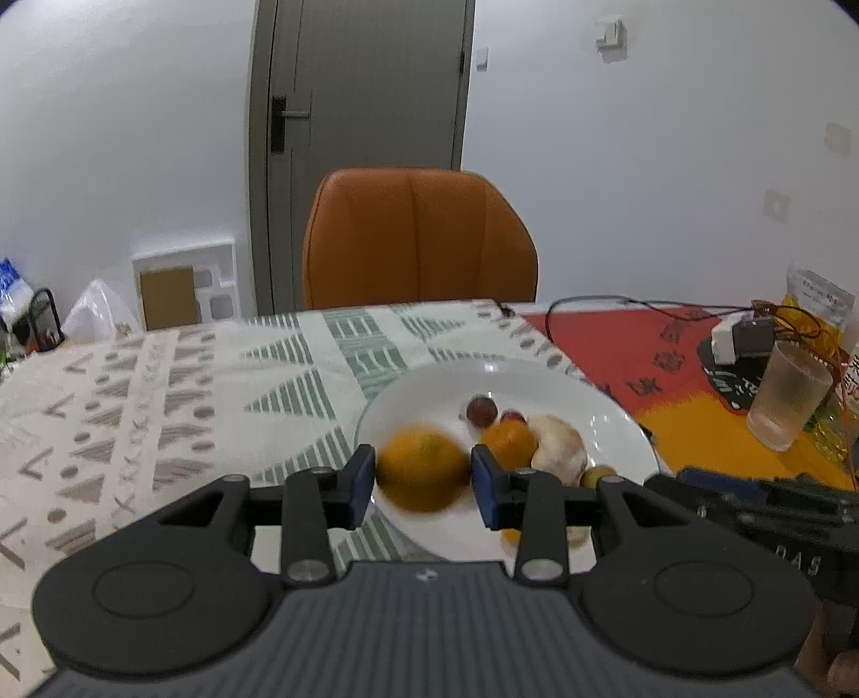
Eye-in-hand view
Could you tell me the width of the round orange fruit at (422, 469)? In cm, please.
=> Around 3.1 cm
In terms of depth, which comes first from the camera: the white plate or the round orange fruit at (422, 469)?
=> The round orange fruit
